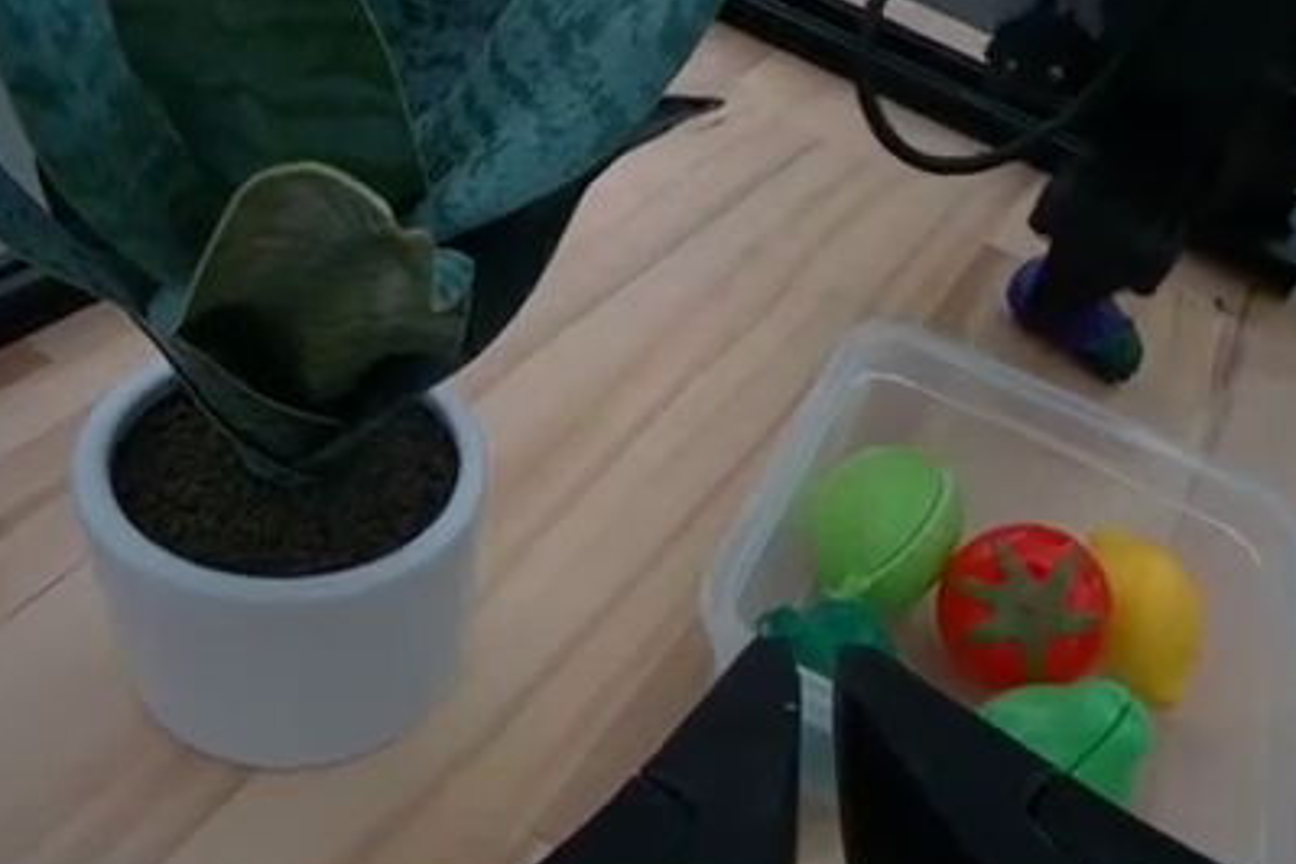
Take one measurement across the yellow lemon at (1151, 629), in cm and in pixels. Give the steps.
Actual size ≈ 5.7 cm
Edge pixels: (1142, 537), (1160, 705)
Size in pixels = √((1160 − 1142)² + (705 − 537)²) = 169 px
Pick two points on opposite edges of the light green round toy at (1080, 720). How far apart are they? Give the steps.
Actual size ≈ 3.7 cm
Edge pixels: (1029, 686), (1142, 761)
Size in pixels = √((1142 − 1029)² + (761 − 686)²) = 136 px
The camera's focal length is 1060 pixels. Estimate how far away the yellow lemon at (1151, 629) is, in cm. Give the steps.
Distance from the camera = focal length × actual size / size in pixels = 1060 × 5.7 / 169 = 35.8 cm
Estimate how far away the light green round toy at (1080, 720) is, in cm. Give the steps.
Distance from the camera = focal length × actual size / size in pixels = 1060 × 3.7 / 136 = 28.8 cm
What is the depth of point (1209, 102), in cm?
37.0
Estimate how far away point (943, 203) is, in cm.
61.5
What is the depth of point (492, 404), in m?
0.405
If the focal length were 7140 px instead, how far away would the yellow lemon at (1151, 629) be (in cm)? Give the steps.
Distance from the camera = focal length × actual size / size in pixels = 7140 × 5.7 / 169 = 240.8 cm
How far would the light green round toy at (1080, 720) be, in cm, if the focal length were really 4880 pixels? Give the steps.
Distance from the camera = focal length × actual size / size in pixels = 4880 × 3.7 / 136 = 132.8 cm
